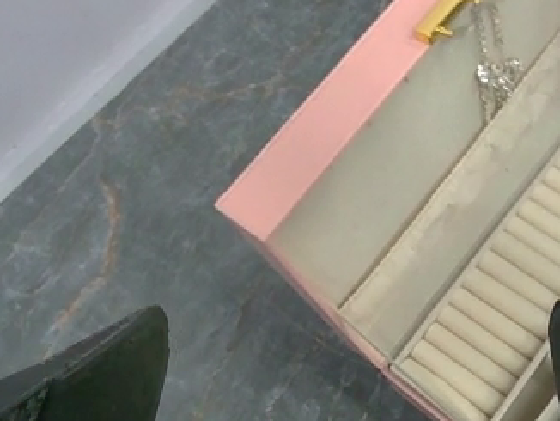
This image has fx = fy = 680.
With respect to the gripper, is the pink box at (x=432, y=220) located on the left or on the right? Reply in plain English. From the hand's current position, the pink box at (x=432, y=220) is to the right.
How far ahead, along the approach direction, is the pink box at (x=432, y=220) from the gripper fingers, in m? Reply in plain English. Moving straight along its axis, the tool tip reaches the level of the pink box at (x=432, y=220) after 0.161 metres.
